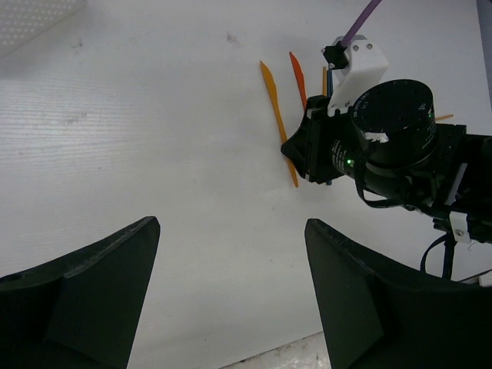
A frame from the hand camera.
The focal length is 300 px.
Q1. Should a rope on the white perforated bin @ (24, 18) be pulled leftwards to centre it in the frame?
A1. No.

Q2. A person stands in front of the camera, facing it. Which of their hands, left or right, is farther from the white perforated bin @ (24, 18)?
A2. Left.

